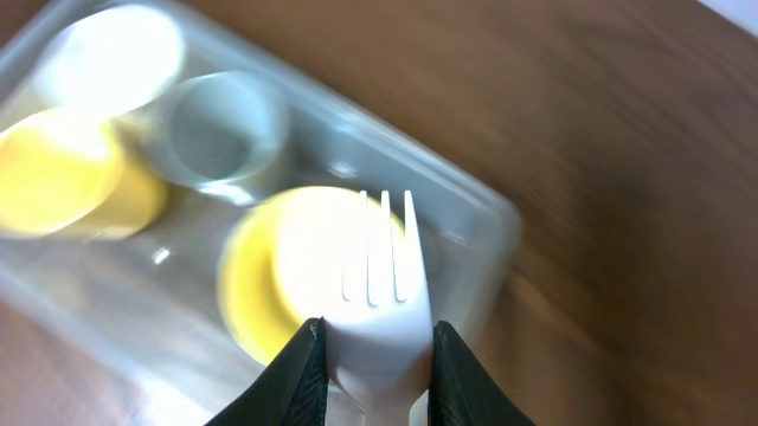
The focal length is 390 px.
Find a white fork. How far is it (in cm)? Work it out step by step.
Pixel: (380, 323)
Edges: (331, 311), (428, 306)
Span in the image = sqrt((428 - 331)**2 + (311 - 306)**2) = 97 px
Real span ~ 2.3 cm
Distance from the camera = focal length * real span / span in the image = 390 * 2.3 / 97 = 9.2 cm
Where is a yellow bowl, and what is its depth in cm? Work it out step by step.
Pixel: (79, 188)
Edges: (82, 113), (82, 234)
Span in the image = 234 - 113 = 121 px
Real span ~ 7.6 cm
Distance from the camera = focal length * real span / span in the image = 390 * 7.6 / 121 = 24.5 cm
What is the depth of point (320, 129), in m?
0.333
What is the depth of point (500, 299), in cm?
30.8
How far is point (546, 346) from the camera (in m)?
0.301
